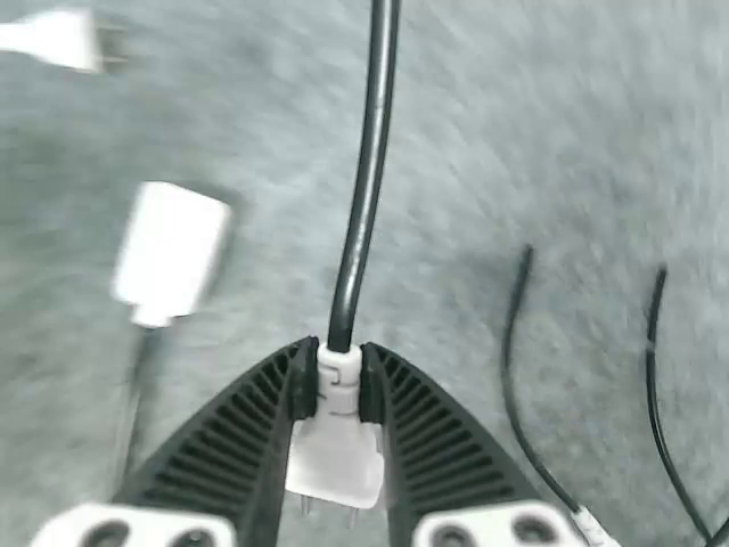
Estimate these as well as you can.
Operator: What distance is the outlet socket at 172,251 from the camera at? No need to be exact.
Robot: roughly 8 inches
Operator: At what distance from the camera does the surface at 432,91 appear? No need to be exact.
Robot: roughly 9 inches
Operator: How far off is the white plug at 333,456 from whoever took this picture? No need to be exact.
Robot: roughly 5 inches
Operator: Please report the distance between the lens and the surface at 423,432. No need to be exact.
Robot: roughly 4 inches
Operator: Report the depth value at the surface at 383,361. No need to be exact.
Robot: roughly 5 inches
Operator: Roughly how far is the white plug at 333,456 from the outlet socket at 172,251 in the actual scene? No need to be exact.
Robot: roughly 5 inches
